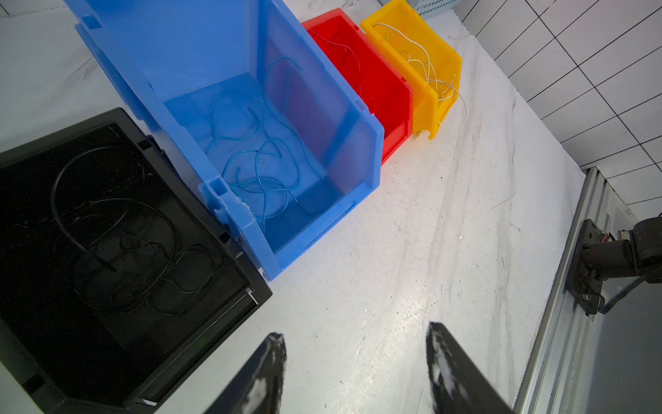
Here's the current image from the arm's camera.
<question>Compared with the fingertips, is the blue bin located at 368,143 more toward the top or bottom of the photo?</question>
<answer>top</answer>
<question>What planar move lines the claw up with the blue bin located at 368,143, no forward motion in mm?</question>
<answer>26 mm right, 38 mm up</answer>
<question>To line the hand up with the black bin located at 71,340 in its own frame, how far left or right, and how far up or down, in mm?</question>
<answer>176 mm left, 52 mm down</answer>
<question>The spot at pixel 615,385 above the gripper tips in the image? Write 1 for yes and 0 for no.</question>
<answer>0</answer>
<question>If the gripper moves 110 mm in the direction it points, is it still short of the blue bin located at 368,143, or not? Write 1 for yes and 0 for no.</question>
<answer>1</answer>
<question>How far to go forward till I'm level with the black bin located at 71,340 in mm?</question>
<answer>37 mm</answer>
